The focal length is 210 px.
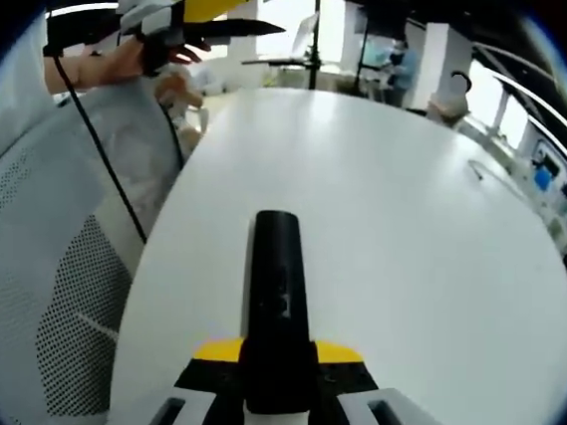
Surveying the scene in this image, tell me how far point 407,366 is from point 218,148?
0.33 meters

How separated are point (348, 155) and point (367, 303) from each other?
0.22 meters

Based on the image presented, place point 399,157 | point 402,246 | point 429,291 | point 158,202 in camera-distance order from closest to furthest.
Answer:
point 429,291, point 402,246, point 158,202, point 399,157

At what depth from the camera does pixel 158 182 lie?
21.3 cm

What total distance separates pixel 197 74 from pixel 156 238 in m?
4.24

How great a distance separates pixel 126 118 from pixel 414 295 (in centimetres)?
33.9

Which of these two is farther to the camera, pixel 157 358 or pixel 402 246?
pixel 402 246

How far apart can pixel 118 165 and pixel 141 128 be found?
0.06 m

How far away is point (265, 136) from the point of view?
0.32m

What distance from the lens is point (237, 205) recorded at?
0.20 m

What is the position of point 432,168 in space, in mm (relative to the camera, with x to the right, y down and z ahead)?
(278, -91, 316)

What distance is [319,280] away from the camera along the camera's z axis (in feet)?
0.49

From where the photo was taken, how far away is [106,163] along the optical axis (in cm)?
14.5

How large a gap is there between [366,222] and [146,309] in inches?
8.15

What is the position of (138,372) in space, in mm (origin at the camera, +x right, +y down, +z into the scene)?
(-97, 103, 83)

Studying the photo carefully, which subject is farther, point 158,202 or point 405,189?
point 405,189

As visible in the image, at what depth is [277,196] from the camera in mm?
215

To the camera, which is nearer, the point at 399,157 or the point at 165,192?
the point at 165,192

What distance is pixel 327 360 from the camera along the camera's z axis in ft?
0.24

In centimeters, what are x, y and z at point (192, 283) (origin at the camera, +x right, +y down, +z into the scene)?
(-6.7, 5.1, 14.0)

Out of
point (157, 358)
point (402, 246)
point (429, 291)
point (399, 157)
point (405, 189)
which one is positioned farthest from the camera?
point (399, 157)

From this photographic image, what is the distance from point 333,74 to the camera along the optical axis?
184.6 cm

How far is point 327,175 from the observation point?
25.0cm
